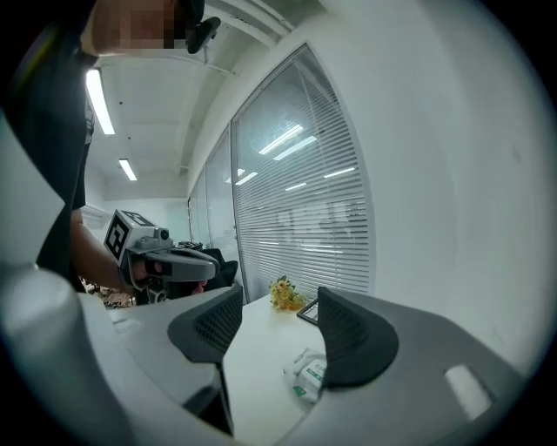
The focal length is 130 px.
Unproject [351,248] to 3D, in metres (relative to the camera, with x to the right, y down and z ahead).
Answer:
(0.315, 0.116, 0.530)

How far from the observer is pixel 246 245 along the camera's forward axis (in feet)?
3.915

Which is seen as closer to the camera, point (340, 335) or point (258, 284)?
point (340, 335)

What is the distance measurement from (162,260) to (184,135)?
4.038 meters

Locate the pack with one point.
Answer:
(306, 375)

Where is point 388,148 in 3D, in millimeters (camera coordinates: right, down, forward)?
(411, -277, 373)

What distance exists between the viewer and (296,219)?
74.4 centimetres

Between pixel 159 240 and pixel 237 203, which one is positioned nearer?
pixel 159 240

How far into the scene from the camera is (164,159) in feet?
10.996

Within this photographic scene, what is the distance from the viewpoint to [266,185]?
918mm

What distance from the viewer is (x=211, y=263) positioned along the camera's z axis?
0.171 metres

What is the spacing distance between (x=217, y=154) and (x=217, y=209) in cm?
80.8

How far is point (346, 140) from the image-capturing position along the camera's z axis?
19.45 inches

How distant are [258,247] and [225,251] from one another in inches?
30.95

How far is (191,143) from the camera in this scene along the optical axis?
3.083 metres

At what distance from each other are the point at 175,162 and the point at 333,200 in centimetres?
538.5

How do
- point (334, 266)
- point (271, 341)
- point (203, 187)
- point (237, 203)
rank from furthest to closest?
point (203, 187)
point (237, 203)
point (334, 266)
point (271, 341)

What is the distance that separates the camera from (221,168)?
1573 mm
